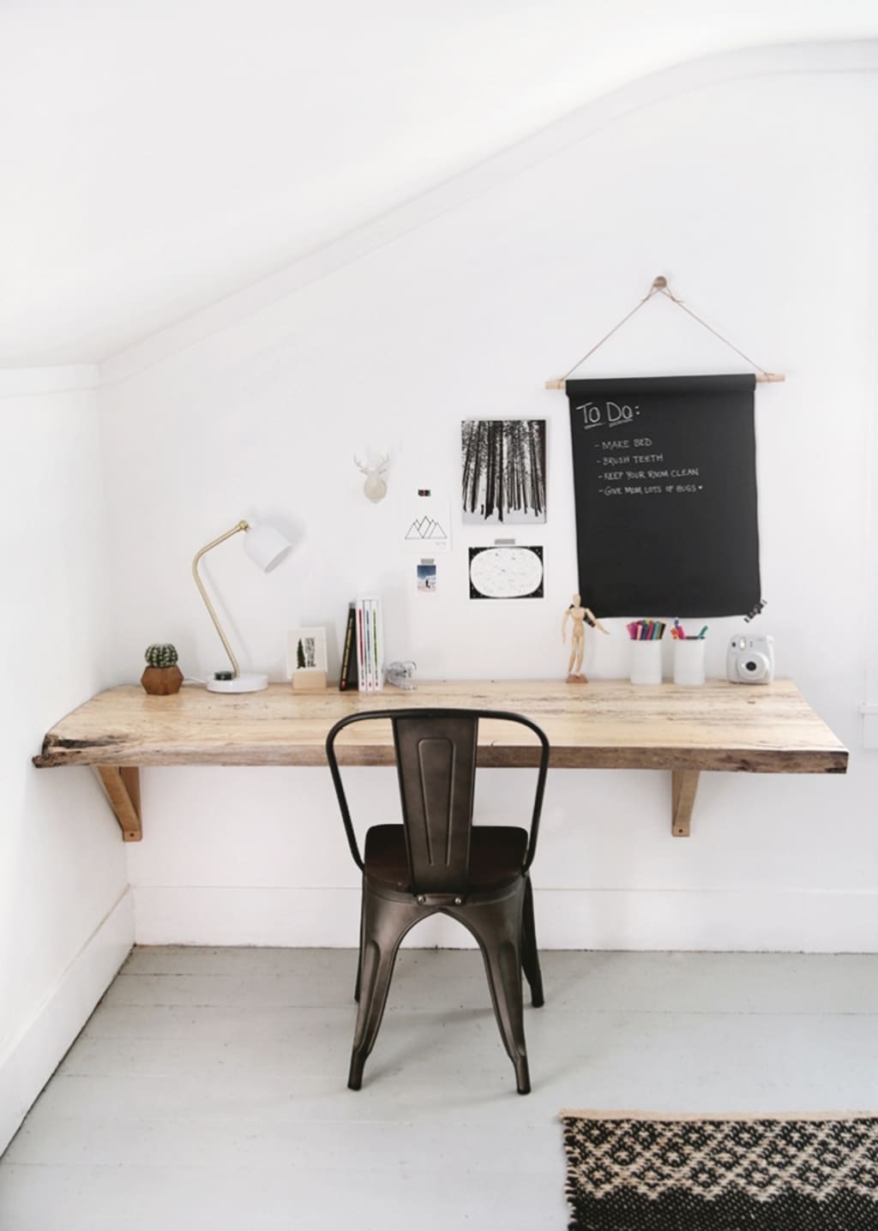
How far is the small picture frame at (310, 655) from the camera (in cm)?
305.3
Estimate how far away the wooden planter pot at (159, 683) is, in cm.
301.0
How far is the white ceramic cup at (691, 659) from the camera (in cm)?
299.4
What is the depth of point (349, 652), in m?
3.02
